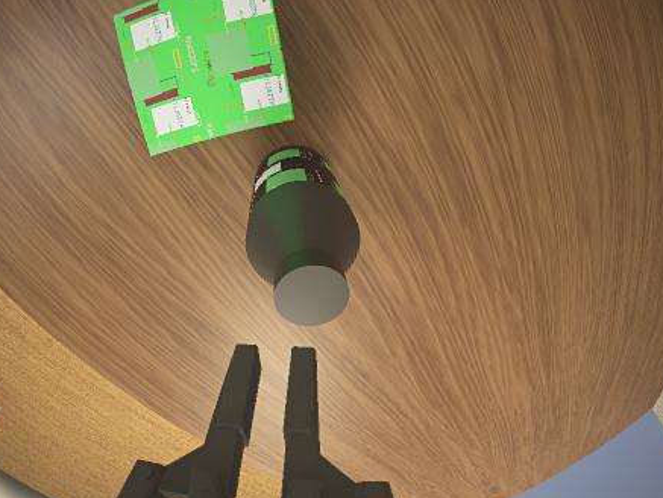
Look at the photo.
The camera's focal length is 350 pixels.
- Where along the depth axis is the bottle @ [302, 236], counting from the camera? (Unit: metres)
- Its depth is about 0.14 metres.
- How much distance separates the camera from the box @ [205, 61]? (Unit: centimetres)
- Estimated at 16 centimetres.
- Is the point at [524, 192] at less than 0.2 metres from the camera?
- No
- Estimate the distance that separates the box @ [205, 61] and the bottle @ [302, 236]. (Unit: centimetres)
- About 11 centimetres apart.
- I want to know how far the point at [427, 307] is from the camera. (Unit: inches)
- It's about 13 inches away.
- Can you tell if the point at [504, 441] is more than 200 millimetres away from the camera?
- Yes
